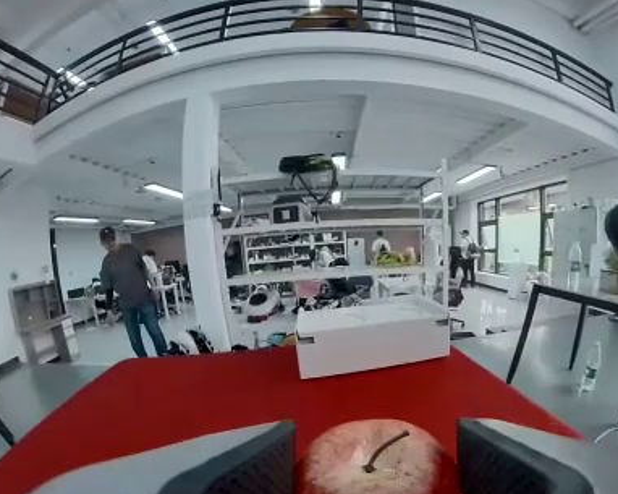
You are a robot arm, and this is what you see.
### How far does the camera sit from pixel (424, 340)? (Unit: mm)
Approximately 329 millimetres.

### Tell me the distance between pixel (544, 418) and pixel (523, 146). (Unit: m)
Approximately 4.843 metres.

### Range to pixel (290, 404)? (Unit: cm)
Approximately 28.1 centimetres.

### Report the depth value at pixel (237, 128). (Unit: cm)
Approximately 338.9 centimetres.

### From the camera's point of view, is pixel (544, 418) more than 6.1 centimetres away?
Yes.

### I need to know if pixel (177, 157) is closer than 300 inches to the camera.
Yes.

